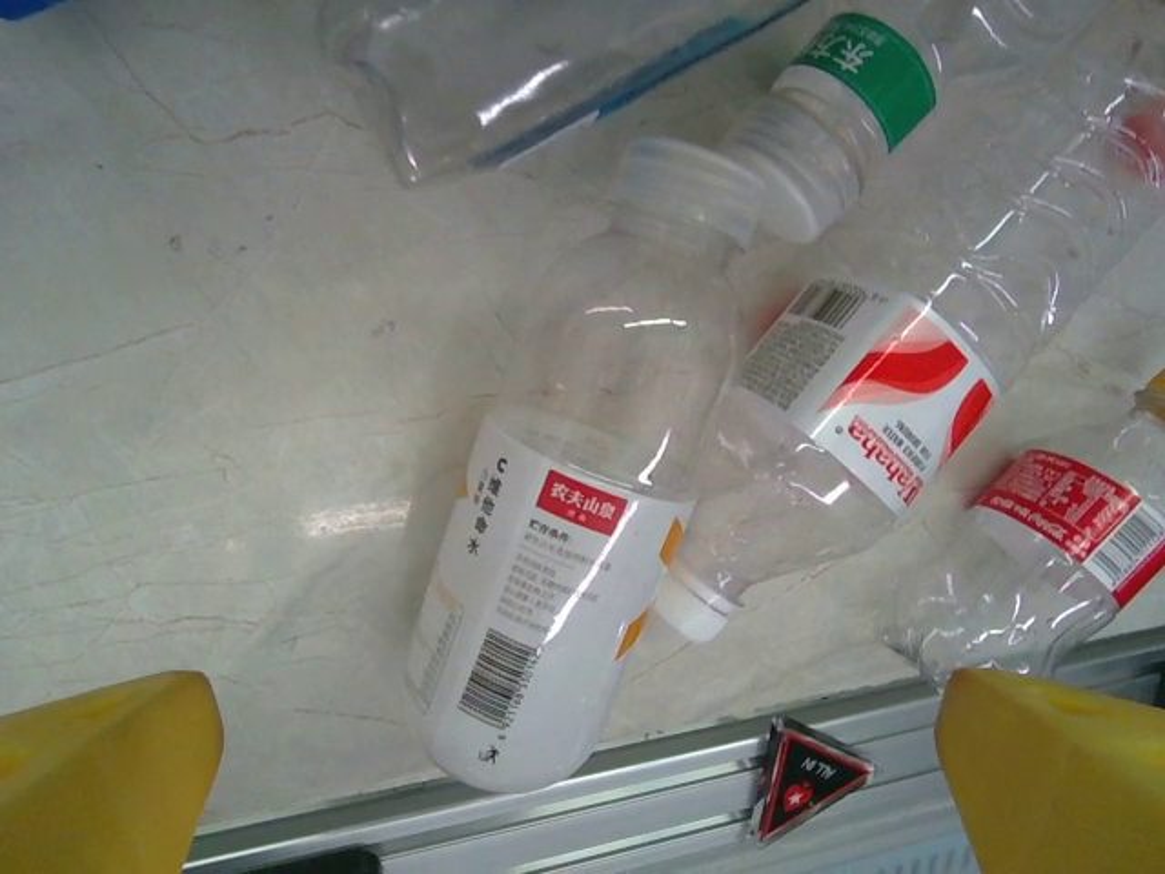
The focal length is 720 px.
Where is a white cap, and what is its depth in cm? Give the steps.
Location: (668, 177)
Edges: (623, 161), (758, 210)
Size in the image = √((758 − 623)² + (210 − 161)²) = 144 px
Physical size ≈ 3.8 cm
Distance = focal length × physical size / size in the image = 720 × 3.8 / 144 = 19.0 cm
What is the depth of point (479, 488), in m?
0.193
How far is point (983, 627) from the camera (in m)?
0.259
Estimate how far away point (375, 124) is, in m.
0.198
